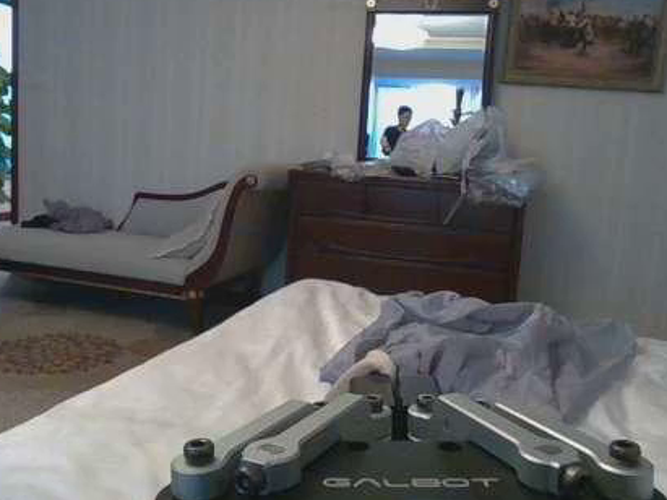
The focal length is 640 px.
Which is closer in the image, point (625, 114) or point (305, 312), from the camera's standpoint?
point (305, 312)

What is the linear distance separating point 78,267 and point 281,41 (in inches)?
66.12

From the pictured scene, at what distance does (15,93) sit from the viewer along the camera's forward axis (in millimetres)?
4255

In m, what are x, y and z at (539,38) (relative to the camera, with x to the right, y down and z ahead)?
(1.069, -1.100, 3.240)

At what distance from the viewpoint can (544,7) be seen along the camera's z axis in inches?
126.45

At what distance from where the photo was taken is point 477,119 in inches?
120.53

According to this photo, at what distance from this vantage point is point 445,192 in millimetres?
2987

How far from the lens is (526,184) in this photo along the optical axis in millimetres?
2874

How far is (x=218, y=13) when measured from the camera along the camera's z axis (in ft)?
12.338

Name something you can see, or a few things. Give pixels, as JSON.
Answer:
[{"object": "mirror", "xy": [430, 65]}]

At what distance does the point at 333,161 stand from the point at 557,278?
1346 mm

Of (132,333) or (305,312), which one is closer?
(305,312)

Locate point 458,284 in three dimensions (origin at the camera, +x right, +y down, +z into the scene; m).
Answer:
(0.593, 0.165, 3.006)

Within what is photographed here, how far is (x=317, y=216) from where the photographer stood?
10.476 ft

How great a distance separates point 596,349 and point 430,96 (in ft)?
7.871

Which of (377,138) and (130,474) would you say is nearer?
(130,474)

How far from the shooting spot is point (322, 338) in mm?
1255

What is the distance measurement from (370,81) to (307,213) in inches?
33.93
